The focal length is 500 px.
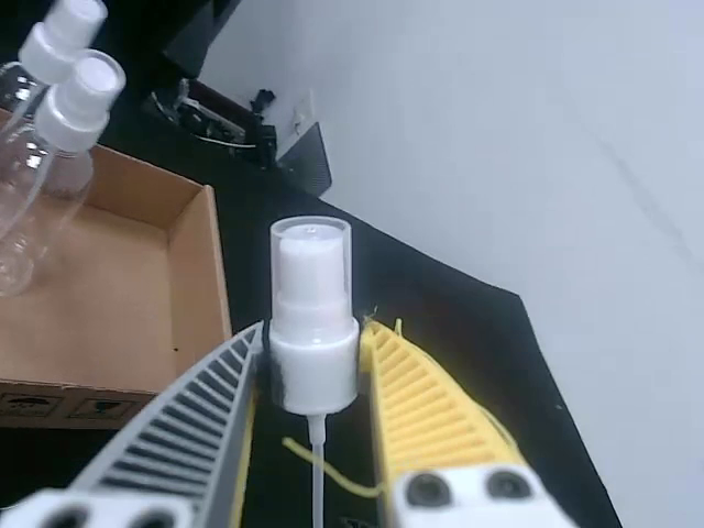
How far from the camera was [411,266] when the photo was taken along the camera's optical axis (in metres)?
0.624

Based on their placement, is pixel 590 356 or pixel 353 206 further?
pixel 353 206

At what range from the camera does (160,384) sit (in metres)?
0.296

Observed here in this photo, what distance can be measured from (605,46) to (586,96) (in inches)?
3.01

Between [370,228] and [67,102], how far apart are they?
449mm

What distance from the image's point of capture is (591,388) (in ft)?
2.269

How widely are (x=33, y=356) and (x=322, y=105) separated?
1.209 m

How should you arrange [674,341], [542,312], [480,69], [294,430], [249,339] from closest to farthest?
1. [249,339]
2. [294,430]
3. [674,341]
4. [542,312]
5. [480,69]

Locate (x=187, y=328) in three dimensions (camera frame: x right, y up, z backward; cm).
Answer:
(-9.5, -4.4, -31.2)

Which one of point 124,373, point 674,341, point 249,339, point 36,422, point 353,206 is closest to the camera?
point 249,339

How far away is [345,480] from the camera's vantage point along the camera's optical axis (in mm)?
354

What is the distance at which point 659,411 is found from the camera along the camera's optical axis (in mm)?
626

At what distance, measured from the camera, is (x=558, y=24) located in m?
0.832

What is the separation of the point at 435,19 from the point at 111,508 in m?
1.158

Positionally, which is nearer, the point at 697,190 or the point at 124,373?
the point at 124,373

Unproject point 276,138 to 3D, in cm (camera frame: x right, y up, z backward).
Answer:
(-19.8, 37.2, -155.7)

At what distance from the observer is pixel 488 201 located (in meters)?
0.882

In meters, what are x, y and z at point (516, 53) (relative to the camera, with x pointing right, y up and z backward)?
(0.311, 0.361, -0.887)

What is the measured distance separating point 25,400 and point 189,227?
0.499 ft

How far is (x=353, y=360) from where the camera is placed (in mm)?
124

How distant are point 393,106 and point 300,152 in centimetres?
36.6

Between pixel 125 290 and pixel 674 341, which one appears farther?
pixel 674 341

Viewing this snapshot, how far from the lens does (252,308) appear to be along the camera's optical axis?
1.278 ft
